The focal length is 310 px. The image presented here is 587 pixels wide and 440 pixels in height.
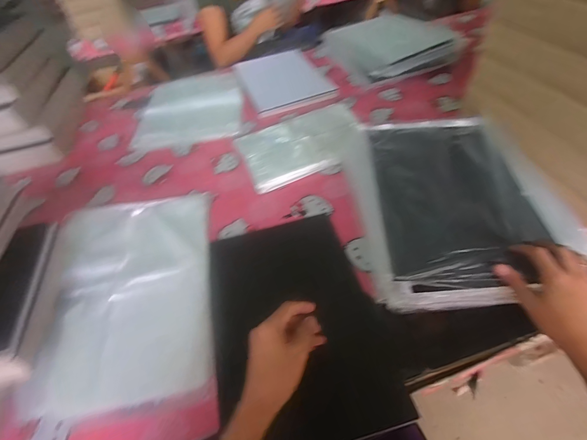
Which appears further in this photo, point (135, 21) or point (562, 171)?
point (135, 21)

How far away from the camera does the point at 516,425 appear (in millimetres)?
1097

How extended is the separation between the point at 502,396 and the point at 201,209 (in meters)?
1.268

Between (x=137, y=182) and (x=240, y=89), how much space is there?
0.492 meters

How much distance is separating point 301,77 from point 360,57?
226 millimetres

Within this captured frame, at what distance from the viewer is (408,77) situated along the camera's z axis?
1002 millimetres

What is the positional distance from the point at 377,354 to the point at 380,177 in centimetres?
33.4

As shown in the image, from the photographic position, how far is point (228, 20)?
4.267 ft

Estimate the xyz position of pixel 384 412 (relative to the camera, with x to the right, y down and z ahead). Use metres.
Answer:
(0.160, 0.340, 0.551)

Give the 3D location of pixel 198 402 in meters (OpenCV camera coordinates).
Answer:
(-0.134, 0.255, 0.437)

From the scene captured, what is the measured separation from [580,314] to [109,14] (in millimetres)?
2733

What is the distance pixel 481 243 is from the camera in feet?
1.614

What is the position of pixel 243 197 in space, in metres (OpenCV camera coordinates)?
(-0.114, -0.050, 0.705)

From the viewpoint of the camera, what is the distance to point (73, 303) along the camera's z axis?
0.549 meters

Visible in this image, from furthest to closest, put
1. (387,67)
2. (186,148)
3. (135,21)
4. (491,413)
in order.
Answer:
(135,21) > (491,413) > (387,67) > (186,148)

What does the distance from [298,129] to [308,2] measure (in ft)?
5.648

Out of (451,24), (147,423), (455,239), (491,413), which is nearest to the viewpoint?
(147,423)

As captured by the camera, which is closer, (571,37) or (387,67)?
(571,37)

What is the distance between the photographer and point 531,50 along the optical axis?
548mm

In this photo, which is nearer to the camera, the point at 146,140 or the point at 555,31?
the point at 555,31

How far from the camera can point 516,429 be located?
3.577ft

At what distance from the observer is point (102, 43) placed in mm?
1990

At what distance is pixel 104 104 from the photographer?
115.6 cm
